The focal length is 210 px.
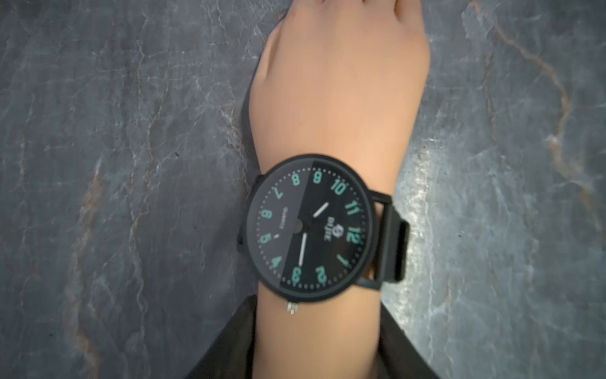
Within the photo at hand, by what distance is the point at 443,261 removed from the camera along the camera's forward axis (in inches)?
4.60

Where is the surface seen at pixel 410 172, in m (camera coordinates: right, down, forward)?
(0.062, -0.008, 0.125)

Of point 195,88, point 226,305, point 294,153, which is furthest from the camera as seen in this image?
point 195,88

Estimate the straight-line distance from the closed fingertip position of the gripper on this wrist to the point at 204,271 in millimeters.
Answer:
62

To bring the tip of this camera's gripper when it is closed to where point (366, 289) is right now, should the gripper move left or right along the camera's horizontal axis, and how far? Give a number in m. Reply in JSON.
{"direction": "right", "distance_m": 0.021}

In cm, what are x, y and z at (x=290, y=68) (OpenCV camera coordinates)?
(-0.7, -5.4, 10.3)

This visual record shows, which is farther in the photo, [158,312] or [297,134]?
[158,312]

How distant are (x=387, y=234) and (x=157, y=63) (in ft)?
0.566

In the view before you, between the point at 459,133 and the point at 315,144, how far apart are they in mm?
98

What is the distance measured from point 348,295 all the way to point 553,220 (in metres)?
0.134

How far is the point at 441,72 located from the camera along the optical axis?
0.443 feet

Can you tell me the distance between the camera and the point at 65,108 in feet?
0.457

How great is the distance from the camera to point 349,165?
85 millimetres

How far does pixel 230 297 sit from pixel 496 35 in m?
0.224

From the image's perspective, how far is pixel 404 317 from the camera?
11.3 cm

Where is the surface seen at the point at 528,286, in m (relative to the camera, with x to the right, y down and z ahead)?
(0.119, 0.050, 0.114)

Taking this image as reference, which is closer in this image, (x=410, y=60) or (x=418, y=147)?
(x=410, y=60)

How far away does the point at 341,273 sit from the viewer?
0.069 meters

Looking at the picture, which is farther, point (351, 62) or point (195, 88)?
point (195, 88)

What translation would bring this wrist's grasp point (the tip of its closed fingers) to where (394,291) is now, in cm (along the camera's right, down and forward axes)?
(4.8, 0.3, 2.0)

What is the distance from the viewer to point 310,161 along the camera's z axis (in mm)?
79

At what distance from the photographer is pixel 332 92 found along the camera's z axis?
0.093 metres

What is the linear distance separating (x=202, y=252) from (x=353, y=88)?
11.3 centimetres

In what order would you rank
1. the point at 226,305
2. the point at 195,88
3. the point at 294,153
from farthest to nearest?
1. the point at 195,88
2. the point at 226,305
3. the point at 294,153

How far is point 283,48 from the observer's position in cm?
10.8

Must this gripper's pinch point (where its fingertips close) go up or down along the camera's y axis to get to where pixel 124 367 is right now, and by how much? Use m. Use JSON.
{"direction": "down", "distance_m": 0.039}

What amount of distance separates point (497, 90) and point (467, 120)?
0.091ft
